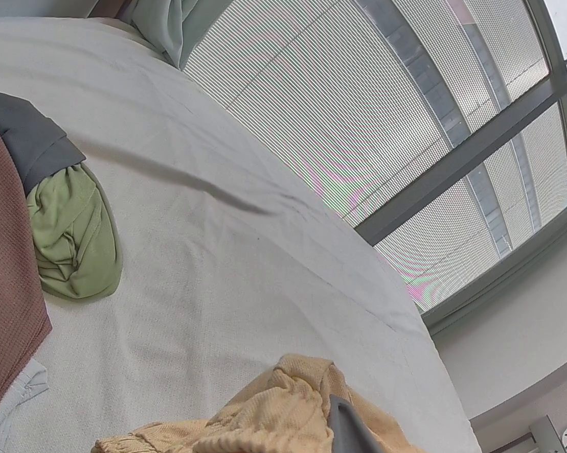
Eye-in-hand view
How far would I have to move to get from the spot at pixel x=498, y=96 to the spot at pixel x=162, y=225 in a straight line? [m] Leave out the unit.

1.712

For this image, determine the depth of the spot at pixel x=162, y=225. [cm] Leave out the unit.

35.3

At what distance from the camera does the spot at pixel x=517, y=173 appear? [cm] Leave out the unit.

126.7

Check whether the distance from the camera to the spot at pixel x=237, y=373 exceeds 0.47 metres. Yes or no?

No.

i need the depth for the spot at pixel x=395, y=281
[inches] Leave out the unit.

52.7

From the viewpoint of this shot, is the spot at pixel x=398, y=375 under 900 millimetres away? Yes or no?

Yes.

